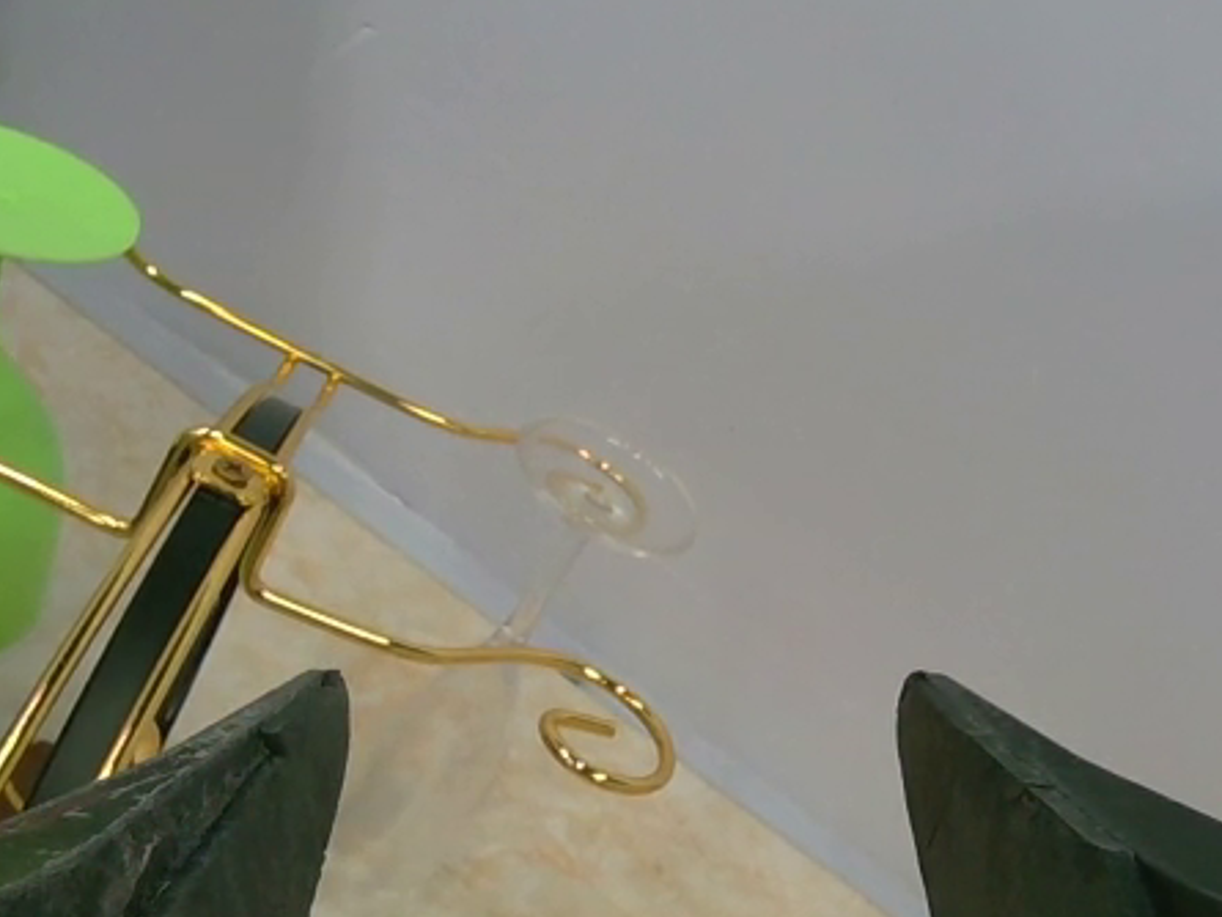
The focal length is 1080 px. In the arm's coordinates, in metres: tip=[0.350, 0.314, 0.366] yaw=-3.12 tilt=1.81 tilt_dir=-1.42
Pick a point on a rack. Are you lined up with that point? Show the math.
Rack: at (185, 566)
Spot straight below the gripper: below the image
Error right in the image ≈ -0.067 m
Error up in the image ≈ 0.056 m
Image right, in the arm's axes = (cos(yaw), sin(yaw)) = (cos(-3.12), sin(-3.12)) = (-1.000, -0.022)
Image up, in the arm's axes = (-sin(yaw), cos(yaw)) = (0.022, -1.000)
Move = error right × image right + error up × image up = -0.067 × (-1.000, -0.022) + 0.056 × (0.022, -1.000) = (0.068, -0.055) m
New position = tip + move = (0.350, 0.314) + (0.068, -0.055) = (0.418, 0.259) m
Distance to move = √(0.068² + (-0.055)²) = 0.087 m
Lined up (within 0.02 m)? 0.087 ≥ 0.02, so no
